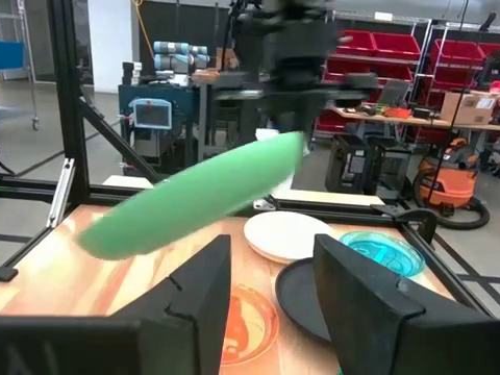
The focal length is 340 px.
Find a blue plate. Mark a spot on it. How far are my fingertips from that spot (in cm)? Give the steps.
Where the fingertips would meet: at (270, 247), depth ~ 10.9 cm
Blue plate: at (382, 250), depth ~ 66.3 cm
Ahead = object depth - fingertip depth = 66.3 - 10.9 = 55.4 cm
Right of the fingertips ~ 27.5 cm
Down from the fingertips ~ 10.2 cm
Distance = sqrt(ahead**2 + right**2 + down**2) = sqrt(55.4**2 + 27.5**2 + 10.2**2) = 62.7 cm
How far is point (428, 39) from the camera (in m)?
3.883
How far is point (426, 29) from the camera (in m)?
3.905
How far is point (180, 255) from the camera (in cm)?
60.0
